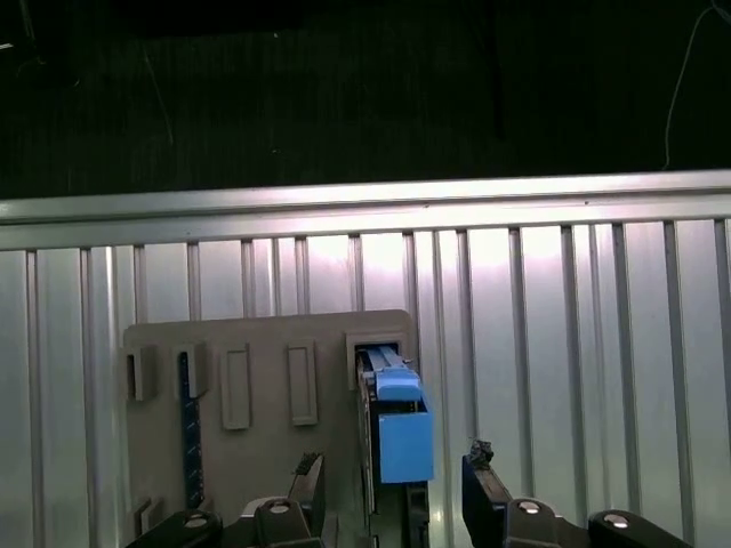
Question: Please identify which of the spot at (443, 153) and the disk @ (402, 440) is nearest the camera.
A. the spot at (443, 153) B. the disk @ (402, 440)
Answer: B. the disk @ (402, 440)

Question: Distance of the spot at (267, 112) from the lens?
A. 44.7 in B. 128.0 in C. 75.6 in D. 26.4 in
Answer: A. 44.7 in

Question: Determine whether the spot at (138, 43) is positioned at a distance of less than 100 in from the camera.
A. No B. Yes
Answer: B. Yes

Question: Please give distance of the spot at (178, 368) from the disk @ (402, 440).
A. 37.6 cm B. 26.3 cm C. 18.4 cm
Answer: C. 18.4 cm

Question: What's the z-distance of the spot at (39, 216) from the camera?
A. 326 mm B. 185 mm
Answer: A. 326 mm

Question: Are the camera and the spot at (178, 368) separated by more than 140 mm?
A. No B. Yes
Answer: B. Yes

